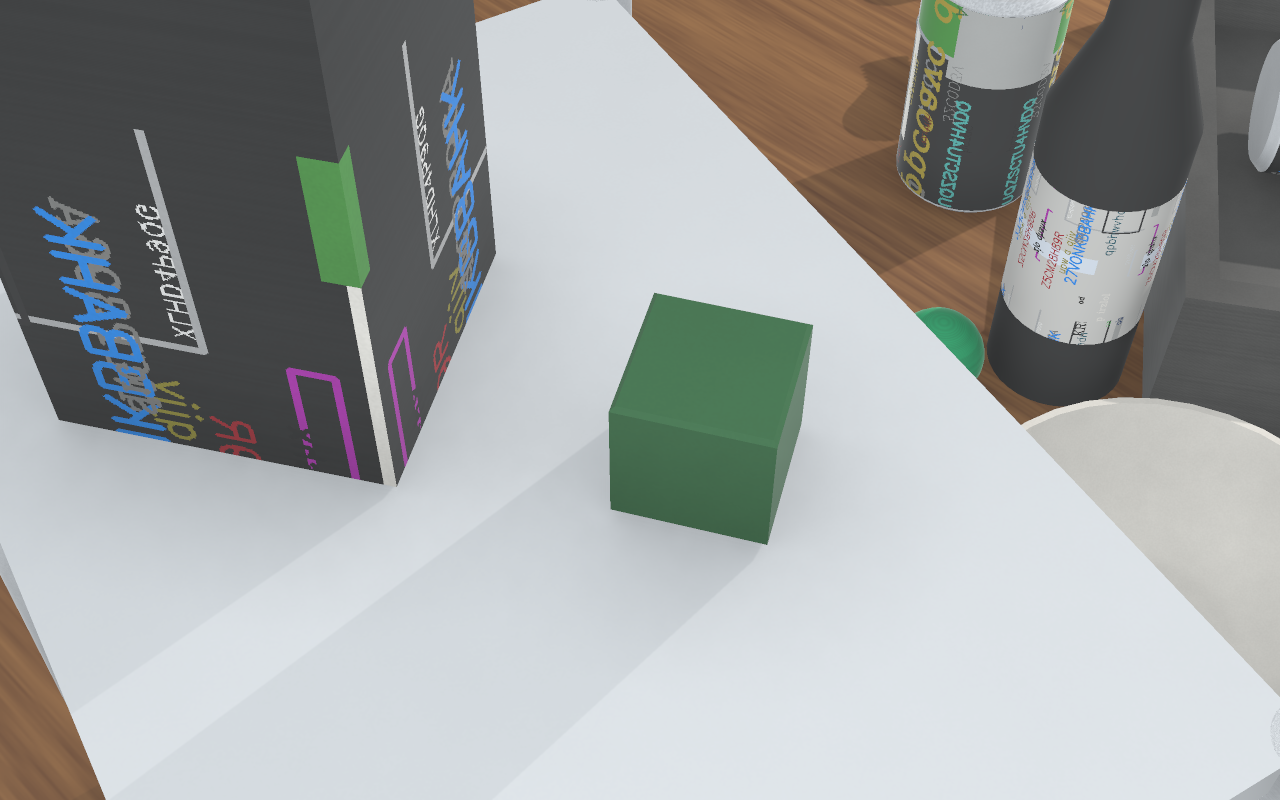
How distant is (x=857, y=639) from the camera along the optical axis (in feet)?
1.047

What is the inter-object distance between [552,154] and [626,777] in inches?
6.71

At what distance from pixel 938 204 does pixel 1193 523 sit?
20.9 centimetres

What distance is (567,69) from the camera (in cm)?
43.1

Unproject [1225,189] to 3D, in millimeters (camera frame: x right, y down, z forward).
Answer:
(285, -102, 808)

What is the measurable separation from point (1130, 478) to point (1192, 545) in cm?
3.6

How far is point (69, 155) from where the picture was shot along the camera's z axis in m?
0.289

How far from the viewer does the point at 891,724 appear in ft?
1.008

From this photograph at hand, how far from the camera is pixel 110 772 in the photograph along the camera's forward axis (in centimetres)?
30.1

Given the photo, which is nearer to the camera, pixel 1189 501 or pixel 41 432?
pixel 41 432

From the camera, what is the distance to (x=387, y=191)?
0.302 m

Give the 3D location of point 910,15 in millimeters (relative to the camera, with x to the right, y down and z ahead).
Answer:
(147, -209, 902)

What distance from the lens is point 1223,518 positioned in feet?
2.172

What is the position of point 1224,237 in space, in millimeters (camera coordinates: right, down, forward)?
(277, -77, 786)

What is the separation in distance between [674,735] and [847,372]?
9.7cm

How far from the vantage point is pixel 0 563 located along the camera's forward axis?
481 millimetres

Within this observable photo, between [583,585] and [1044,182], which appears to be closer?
[583,585]

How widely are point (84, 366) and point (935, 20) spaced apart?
49.1cm

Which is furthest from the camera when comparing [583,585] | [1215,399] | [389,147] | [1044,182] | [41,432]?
[1215,399]

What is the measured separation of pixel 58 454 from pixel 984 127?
0.512m

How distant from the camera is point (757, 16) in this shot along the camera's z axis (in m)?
0.901

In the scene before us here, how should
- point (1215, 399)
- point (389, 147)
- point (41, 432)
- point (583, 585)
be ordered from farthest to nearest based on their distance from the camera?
point (1215, 399) → point (41, 432) → point (583, 585) → point (389, 147)

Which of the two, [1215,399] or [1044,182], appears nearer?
[1044,182]
